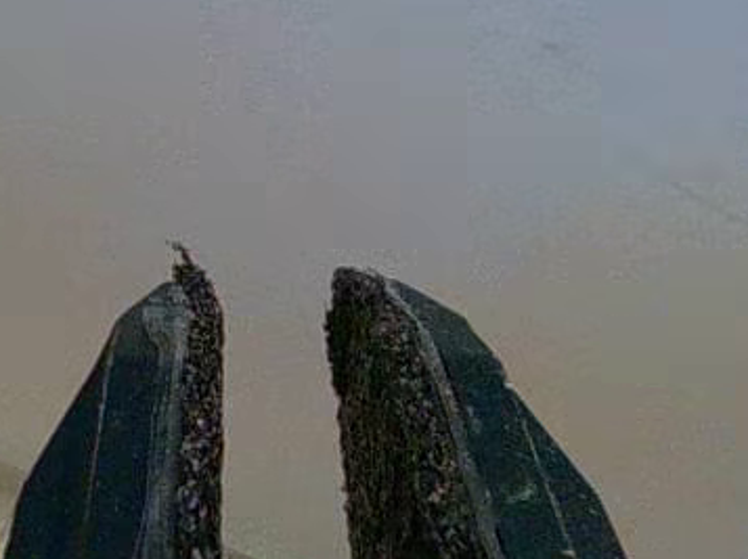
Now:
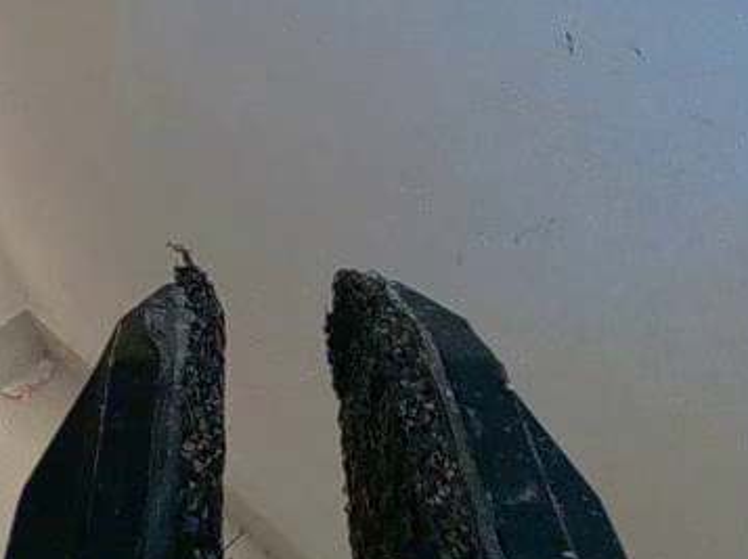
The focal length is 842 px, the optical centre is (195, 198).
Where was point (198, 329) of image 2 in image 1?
on the gripper
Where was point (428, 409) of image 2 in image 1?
on the gripper
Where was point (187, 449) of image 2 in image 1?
on the gripper
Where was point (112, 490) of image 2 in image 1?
on the gripper
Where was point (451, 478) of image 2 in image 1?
on the gripper
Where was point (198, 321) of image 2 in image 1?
on the gripper
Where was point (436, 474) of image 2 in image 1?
on the gripper
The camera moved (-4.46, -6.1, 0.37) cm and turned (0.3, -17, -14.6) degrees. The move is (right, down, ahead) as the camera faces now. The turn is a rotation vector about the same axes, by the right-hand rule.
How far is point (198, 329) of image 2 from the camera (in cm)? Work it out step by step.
Match in image 1: it moves with the camera, so can't triangulate
Depth by eye ≈ 9.7 cm
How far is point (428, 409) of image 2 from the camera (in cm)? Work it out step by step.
Match in image 1: it moves with the camera, so can't triangulate
Depth by eye ≈ 8.2 cm
